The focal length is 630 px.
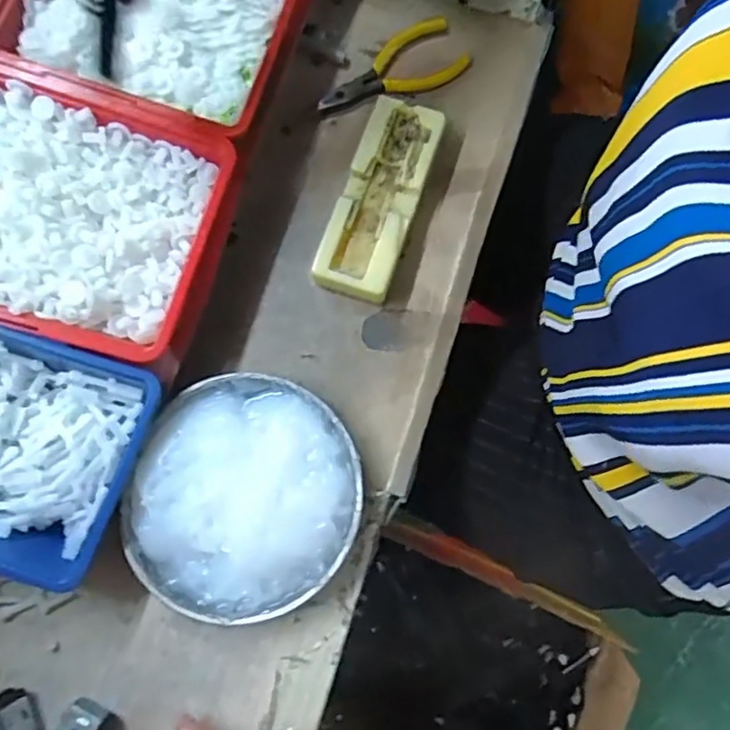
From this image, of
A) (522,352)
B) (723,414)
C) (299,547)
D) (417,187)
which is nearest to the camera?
(723,414)

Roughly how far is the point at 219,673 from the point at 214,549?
0.078m

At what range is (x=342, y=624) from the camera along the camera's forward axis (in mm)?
379

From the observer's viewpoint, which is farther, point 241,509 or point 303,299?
point 303,299

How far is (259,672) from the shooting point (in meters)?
0.378

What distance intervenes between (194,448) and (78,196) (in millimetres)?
162

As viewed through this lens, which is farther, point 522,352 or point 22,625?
point 522,352

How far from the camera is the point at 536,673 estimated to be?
701 mm

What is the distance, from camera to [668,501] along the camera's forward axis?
1.146 ft

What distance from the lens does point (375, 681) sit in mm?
689

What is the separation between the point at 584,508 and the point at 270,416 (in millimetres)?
232

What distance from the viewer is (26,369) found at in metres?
0.381

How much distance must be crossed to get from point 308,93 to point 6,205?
0.208 meters

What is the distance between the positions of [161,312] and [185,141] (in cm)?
10.6

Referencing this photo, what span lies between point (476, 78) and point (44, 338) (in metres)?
0.332

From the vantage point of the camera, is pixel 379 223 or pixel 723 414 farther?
pixel 379 223

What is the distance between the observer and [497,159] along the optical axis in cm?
42.4

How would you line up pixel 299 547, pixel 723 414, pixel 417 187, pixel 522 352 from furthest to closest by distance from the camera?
pixel 522 352 > pixel 417 187 > pixel 299 547 > pixel 723 414

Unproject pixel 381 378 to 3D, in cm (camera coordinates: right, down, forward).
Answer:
(1.1, 0.8, 40.2)

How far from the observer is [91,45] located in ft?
1.273

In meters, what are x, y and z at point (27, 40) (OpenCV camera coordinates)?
(-0.206, -0.200, 0.382)

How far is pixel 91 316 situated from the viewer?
0.360m

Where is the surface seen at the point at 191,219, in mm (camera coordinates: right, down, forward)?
(-105, -89, 381)
